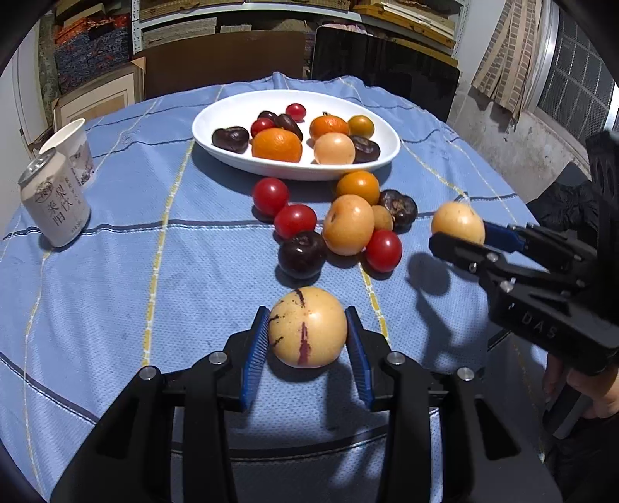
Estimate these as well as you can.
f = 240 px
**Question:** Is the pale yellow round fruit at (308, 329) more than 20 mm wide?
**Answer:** yes

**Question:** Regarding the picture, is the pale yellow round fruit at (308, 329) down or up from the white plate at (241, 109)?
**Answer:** down

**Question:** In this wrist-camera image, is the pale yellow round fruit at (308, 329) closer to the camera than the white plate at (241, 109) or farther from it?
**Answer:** closer

